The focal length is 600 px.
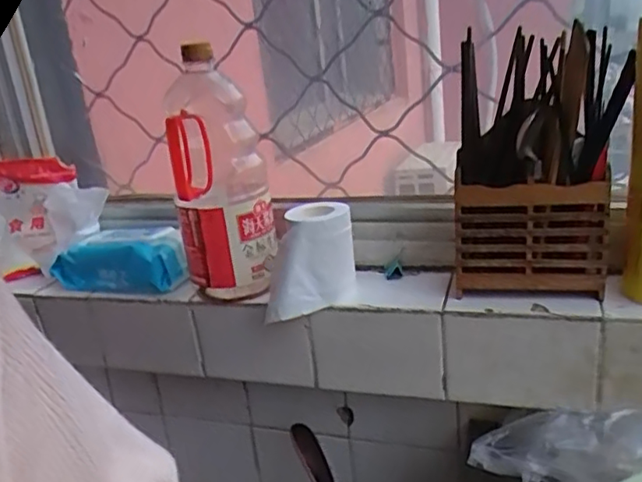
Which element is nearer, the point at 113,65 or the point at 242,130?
the point at 242,130

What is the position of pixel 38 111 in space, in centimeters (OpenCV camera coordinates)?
(-41.5, -19.1, 87.7)

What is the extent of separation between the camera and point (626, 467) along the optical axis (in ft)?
1.79

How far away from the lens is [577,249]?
590mm

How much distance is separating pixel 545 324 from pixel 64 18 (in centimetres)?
81.3

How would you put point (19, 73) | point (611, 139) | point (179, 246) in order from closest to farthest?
1. point (611, 139)
2. point (179, 246)
3. point (19, 73)

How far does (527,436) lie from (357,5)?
547 mm

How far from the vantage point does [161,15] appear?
852 millimetres

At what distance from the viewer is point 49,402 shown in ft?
0.79

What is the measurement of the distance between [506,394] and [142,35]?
696mm

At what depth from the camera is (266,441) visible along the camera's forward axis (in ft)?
2.92

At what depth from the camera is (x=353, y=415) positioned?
0.82 meters

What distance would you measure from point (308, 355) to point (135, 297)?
23.7 cm

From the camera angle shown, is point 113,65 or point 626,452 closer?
point 626,452

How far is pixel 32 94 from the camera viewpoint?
873 mm

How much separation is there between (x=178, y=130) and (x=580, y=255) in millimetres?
443

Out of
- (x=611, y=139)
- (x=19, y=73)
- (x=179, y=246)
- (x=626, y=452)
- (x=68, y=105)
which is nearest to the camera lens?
(x=626, y=452)

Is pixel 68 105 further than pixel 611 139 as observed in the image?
Yes

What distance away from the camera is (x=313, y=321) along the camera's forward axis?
67.6 cm

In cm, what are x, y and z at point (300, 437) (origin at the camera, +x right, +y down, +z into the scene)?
(-2.5, 24.2, 73.5)

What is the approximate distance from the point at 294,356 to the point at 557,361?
0.950 ft

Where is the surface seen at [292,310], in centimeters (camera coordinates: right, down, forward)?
(-3.1, 7.5, 64.2)

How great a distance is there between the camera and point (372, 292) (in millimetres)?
679
